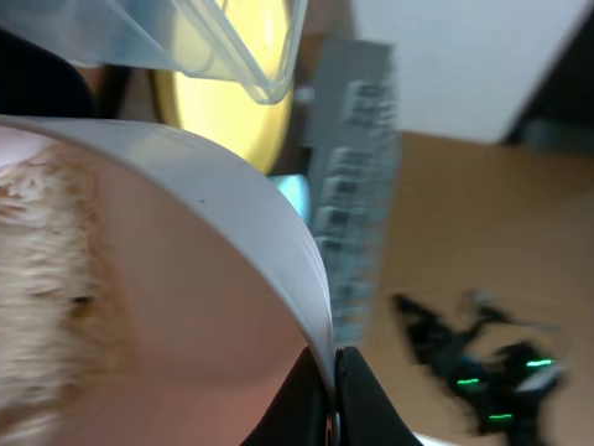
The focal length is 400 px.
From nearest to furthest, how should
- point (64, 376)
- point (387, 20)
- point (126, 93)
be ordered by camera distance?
1. point (64, 376)
2. point (126, 93)
3. point (387, 20)

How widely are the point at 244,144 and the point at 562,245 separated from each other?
3.277 feet

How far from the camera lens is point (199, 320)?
0.449 ft

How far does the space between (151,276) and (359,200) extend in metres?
0.393

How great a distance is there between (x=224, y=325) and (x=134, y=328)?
31mm

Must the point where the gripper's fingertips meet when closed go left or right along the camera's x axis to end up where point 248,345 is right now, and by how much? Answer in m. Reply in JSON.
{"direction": "left", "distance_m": 0.022}

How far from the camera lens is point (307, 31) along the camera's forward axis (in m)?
0.495

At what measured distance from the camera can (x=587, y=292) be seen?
0.990m

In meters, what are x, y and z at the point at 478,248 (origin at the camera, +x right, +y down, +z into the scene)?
(0.493, 0.069, 1.057)

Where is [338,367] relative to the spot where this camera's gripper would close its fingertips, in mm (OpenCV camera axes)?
(2, -5, -14)

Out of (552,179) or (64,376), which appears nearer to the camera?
(64,376)

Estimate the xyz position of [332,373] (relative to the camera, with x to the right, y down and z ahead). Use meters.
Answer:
(0.007, 0.028, 0.075)

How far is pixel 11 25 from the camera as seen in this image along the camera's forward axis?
0.520 feet

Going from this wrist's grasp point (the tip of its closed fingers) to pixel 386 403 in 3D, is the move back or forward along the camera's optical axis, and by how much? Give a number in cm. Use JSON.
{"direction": "back", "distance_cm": 3.0}

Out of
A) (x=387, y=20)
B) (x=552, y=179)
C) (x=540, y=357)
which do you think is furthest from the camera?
(x=552, y=179)

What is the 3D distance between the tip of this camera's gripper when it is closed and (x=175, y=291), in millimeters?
62

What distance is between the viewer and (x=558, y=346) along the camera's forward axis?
98.4cm

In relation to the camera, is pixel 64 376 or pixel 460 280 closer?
pixel 64 376

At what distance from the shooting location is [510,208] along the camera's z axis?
105.5 centimetres

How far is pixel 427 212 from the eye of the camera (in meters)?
1.103

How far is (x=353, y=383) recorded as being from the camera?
0.072 metres

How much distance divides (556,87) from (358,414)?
99.8cm

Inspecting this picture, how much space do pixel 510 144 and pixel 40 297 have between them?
1.197 m

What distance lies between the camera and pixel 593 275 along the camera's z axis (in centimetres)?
99.2

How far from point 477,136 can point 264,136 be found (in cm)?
91.0

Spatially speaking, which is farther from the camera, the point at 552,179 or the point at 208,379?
the point at 552,179

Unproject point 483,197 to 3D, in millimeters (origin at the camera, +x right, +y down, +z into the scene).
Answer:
(515, -70, 1075)
